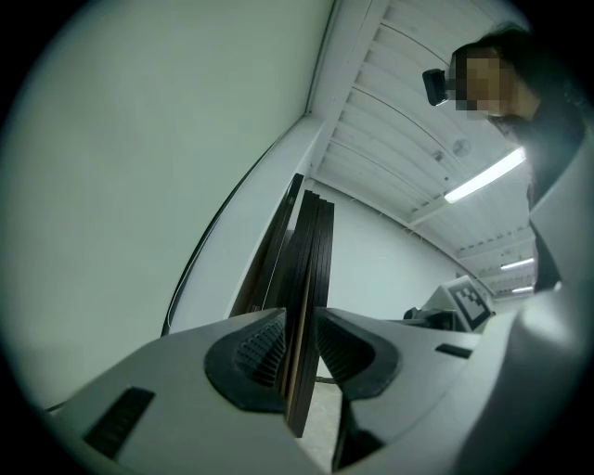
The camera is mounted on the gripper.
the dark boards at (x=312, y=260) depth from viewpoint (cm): 90.5
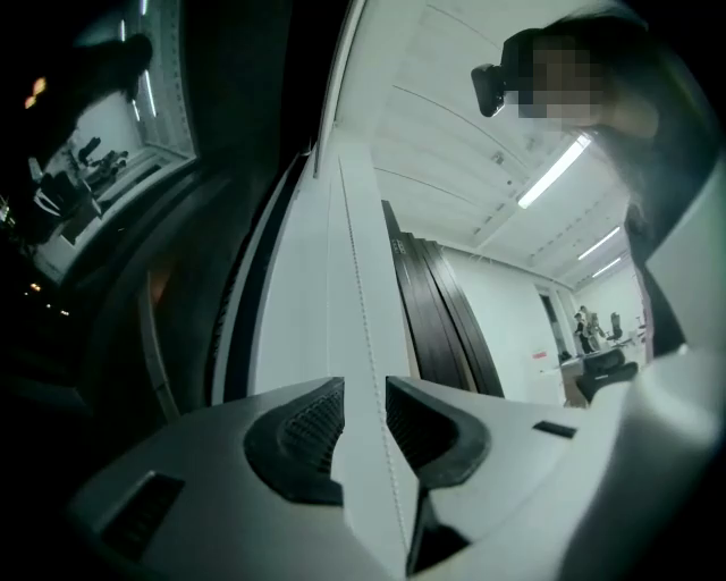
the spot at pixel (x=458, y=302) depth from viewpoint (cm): 63.6
